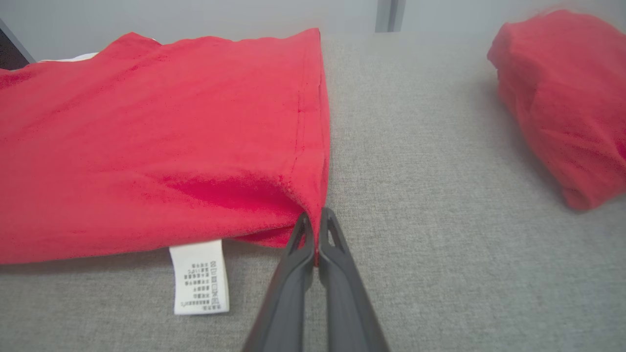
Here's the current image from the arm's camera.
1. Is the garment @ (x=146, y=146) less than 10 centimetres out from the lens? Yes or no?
no
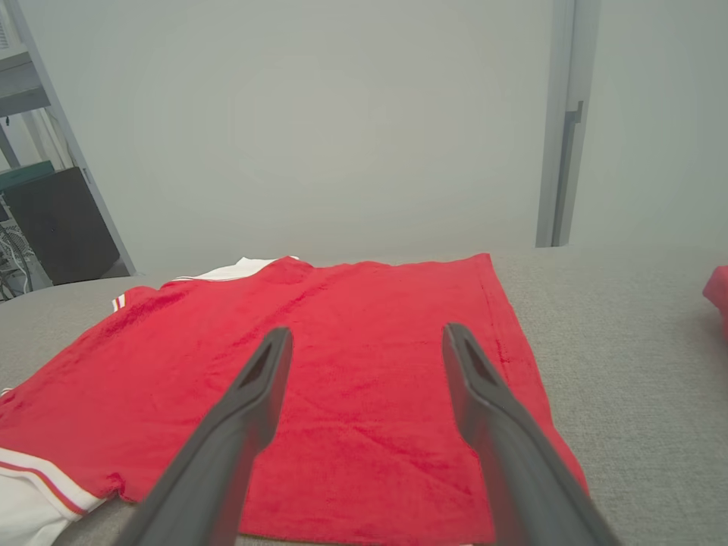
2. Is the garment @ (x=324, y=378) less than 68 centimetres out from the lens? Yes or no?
yes
